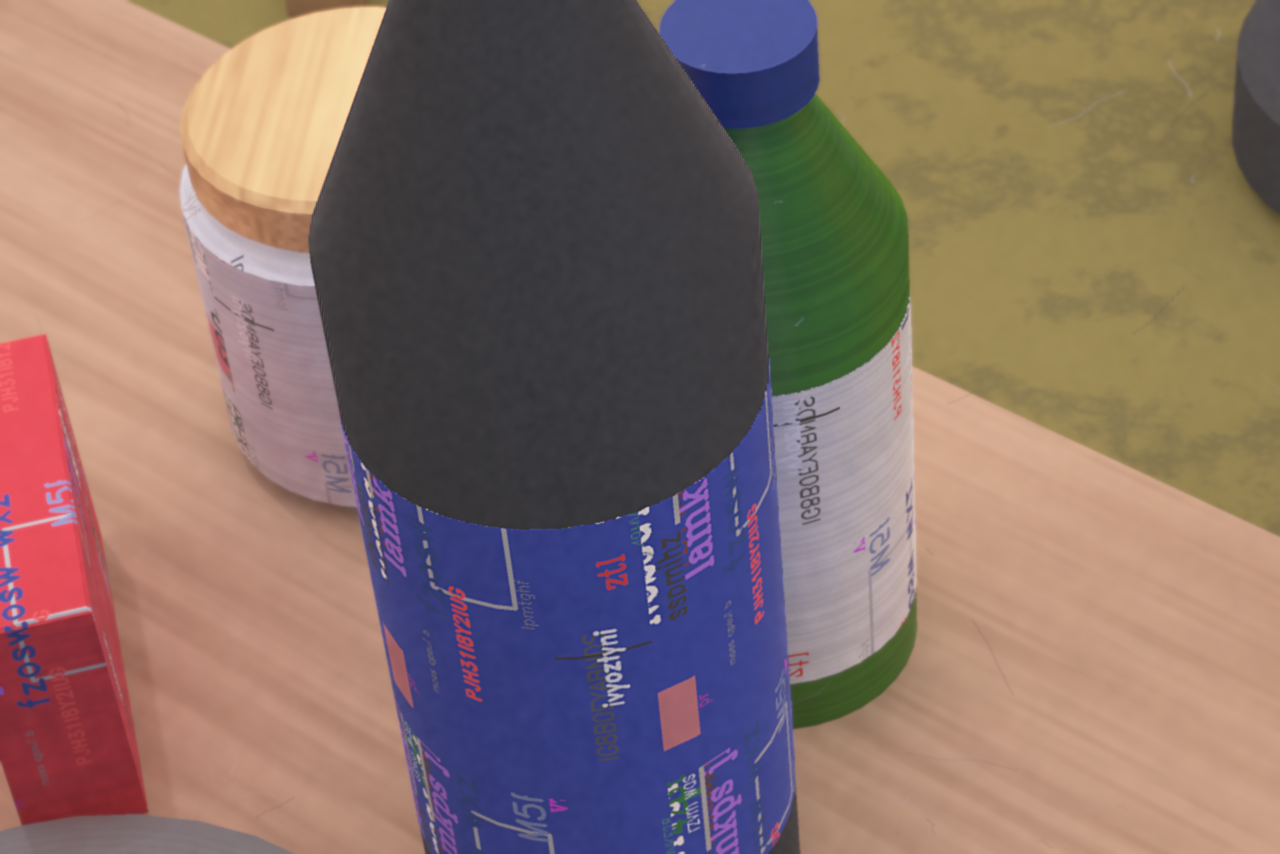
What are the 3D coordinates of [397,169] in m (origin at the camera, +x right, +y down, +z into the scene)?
(-0.038, -0.041, 0.495)

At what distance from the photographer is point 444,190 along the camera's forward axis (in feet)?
1.612

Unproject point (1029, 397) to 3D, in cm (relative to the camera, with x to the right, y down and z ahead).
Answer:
(9.4, -0.7, 75.6)

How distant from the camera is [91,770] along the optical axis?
2.192 ft

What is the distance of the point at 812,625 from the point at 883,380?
6.2cm

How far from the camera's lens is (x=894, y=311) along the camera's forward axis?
0.623 metres

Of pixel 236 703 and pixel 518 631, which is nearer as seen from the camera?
pixel 518 631

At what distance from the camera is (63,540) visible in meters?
0.652

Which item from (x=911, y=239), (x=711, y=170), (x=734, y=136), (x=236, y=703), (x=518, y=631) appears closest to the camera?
(x=711, y=170)

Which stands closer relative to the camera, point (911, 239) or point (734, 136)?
point (734, 136)

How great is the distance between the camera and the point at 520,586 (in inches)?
21.02

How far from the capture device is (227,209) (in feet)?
2.267

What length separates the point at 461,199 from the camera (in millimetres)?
491

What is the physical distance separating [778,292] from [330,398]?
148 mm

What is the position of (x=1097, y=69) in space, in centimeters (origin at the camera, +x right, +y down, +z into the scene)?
(12.4, -9.7, 84.7)

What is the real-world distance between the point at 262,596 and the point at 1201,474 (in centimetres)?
22.1

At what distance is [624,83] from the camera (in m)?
0.492

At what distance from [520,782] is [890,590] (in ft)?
0.426

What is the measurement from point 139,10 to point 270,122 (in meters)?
0.215

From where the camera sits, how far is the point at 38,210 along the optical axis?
83.7 cm

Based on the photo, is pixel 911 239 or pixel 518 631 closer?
pixel 518 631

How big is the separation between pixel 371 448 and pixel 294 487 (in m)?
0.213

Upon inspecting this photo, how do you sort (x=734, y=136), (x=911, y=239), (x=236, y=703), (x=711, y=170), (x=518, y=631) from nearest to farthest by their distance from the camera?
(x=711, y=170) < (x=518, y=631) < (x=734, y=136) < (x=236, y=703) < (x=911, y=239)
